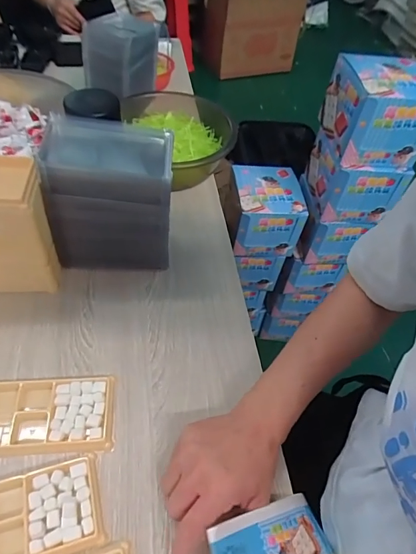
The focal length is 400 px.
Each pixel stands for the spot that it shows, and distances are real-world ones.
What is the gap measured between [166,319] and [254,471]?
0.217 metres

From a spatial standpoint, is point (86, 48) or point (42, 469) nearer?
point (42, 469)

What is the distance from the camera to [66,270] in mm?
544

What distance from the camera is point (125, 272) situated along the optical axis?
54.4cm

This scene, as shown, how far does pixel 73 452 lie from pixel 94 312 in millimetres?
170

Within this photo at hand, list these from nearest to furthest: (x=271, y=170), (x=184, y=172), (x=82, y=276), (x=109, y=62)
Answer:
1. (x=82, y=276)
2. (x=184, y=172)
3. (x=109, y=62)
4. (x=271, y=170)

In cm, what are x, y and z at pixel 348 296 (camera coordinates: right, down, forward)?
(14.4, 2.0, 40.8)

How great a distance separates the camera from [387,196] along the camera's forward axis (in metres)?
0.802

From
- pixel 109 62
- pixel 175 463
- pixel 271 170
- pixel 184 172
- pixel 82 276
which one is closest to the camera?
pixel 175 463

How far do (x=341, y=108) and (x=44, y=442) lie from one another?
729mm

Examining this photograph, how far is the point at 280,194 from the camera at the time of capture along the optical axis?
2.873 ft

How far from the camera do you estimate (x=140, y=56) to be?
2.359 feet

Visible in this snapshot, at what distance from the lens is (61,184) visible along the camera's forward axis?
433 millimetres

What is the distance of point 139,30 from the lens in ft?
2.363

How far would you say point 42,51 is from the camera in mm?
973

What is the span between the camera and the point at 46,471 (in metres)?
0.372

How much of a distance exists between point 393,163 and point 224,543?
701mm

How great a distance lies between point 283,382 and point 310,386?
27mm

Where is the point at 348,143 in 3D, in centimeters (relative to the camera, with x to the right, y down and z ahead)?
(25.7, -24.5, 72.7)

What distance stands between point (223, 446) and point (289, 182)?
69.0cm

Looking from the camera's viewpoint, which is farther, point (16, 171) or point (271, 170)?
point (271, 170)

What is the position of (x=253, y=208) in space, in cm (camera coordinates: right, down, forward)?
(9.7, -14.5, 84.5)

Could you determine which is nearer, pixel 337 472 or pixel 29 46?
pixel 337 472
